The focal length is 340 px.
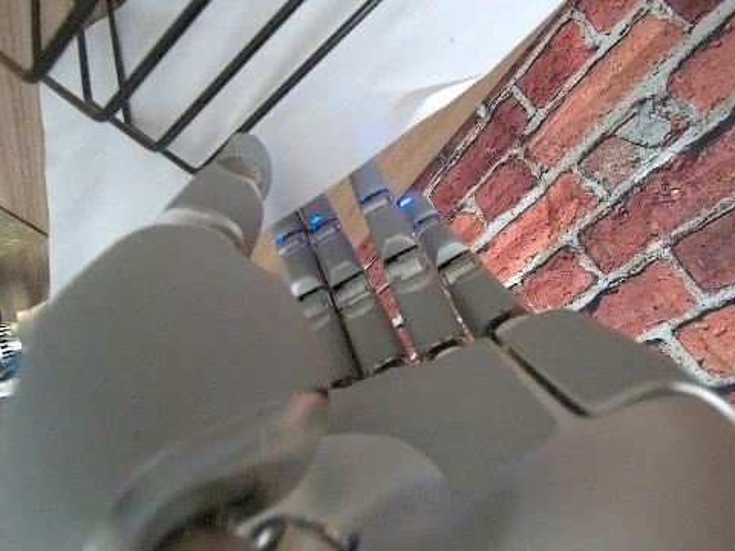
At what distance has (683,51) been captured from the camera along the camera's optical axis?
0.359m

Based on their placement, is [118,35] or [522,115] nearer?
[118,35]

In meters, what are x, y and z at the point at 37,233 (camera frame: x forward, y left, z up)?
(0.357, 0.343, 0.040)

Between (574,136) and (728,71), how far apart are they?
134 mm

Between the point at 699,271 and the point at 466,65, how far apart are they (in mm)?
392

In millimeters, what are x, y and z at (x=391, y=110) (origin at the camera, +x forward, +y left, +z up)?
(133, -9, 58)

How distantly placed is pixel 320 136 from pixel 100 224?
0.112 metres

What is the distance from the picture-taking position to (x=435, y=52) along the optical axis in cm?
12.8

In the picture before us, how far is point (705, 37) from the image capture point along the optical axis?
1.139 ft

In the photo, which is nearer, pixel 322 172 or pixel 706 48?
pixel 322 172

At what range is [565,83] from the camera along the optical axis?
43.8 centimetres

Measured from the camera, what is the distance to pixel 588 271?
428 mm

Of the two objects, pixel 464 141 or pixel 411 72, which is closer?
pixel 411 72

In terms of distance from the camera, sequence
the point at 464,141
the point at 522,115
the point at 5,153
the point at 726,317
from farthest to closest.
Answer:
the point at 464,141
the point at 522,115
the point at 726,317
the point at 5,153

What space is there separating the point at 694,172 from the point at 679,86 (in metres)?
0.084

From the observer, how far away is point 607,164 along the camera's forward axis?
1.334 feet

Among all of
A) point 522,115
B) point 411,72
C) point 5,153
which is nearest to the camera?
point 411,72

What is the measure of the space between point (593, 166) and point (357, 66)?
0.399m

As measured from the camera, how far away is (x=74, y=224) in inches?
6.53

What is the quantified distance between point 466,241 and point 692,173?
0.876ft

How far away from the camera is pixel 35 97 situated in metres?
0.261

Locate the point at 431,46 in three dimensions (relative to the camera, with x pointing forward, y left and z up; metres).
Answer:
(0.128, -0.023, 0.078)

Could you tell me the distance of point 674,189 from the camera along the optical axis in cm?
36.7
